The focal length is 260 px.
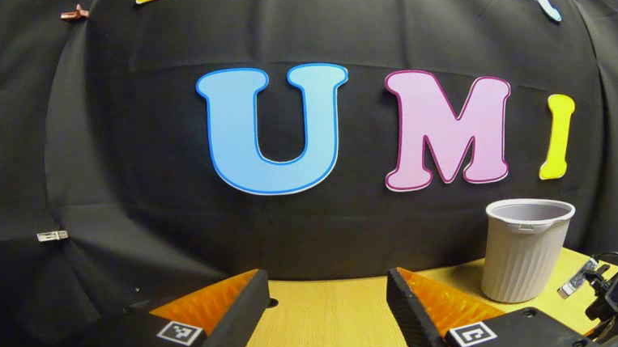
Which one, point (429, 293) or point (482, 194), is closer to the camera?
point (429, 293)

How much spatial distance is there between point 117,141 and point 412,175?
73.2 centimetres

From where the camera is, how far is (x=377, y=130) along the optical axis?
54.7 cm

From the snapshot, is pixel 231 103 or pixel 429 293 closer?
pixel 429 293

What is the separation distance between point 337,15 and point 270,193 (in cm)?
48.0

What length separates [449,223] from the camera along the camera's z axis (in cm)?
61.8

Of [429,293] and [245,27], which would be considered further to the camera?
[245,27]

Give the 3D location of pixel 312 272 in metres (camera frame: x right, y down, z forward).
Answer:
(0.004, 0.294, 0.633)

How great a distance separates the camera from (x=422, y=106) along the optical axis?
0.53 meters

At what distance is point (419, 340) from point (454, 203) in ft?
2.05

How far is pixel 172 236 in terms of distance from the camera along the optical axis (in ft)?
1.91

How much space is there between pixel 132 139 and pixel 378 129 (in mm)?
584

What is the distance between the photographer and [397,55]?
0.51 m

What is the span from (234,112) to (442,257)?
700mm

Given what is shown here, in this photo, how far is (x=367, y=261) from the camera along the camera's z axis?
633 mm

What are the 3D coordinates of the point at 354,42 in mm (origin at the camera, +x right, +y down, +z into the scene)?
(96, -327, 497)

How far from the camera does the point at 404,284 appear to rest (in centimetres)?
11.9

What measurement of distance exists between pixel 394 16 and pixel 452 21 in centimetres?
17.5

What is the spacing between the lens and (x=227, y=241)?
1.951ft

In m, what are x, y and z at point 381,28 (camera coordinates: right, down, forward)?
(0.161, -0.377, 0.491)

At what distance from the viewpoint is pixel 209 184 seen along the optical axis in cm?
55.6
